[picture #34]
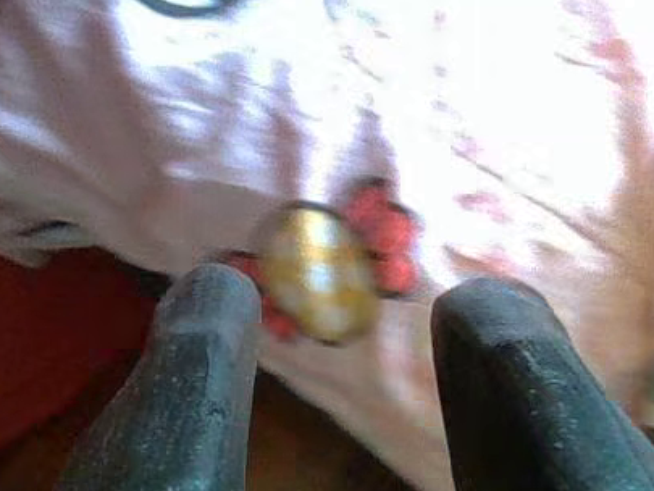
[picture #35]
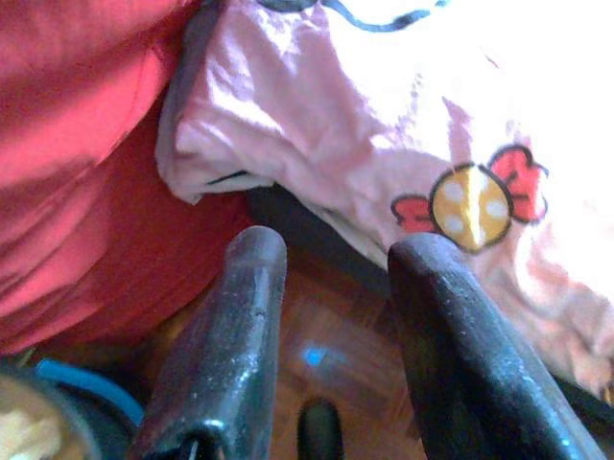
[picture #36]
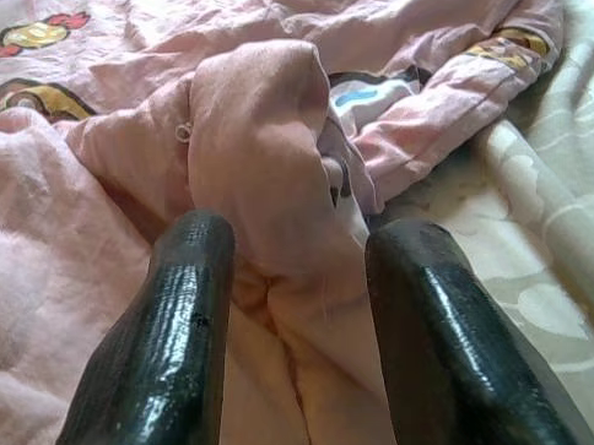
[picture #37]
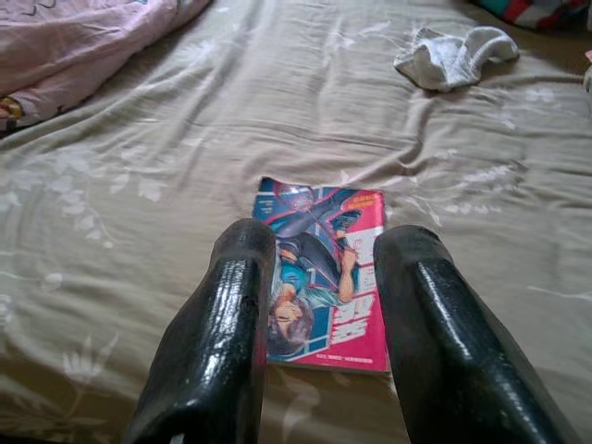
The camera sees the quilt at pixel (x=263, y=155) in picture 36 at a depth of 0.141 m.
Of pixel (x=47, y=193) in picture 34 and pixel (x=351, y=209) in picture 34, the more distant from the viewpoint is pixel (x=47, y=193) in picture 34.
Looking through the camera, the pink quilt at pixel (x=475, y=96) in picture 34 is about 0.316 m away.
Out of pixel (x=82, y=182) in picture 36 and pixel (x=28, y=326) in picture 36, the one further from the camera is pixel (x=82, y=182) in picture 36.
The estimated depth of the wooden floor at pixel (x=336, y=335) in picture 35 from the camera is 0.688 m.
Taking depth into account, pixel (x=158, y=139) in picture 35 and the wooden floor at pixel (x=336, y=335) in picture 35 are 0.457 m apart.
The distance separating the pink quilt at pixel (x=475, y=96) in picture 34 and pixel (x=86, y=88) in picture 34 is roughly 0.199 m.
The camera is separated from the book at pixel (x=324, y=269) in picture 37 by 0.381 m.
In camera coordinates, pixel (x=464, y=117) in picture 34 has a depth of 0.313 m.
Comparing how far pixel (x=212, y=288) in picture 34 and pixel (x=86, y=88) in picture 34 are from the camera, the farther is pixel (x=86, y=88) in picture 34.
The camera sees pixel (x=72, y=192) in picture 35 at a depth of 0.313 m.
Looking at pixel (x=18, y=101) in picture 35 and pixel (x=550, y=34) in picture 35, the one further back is pixel (x=550, y=34) in picture 35.
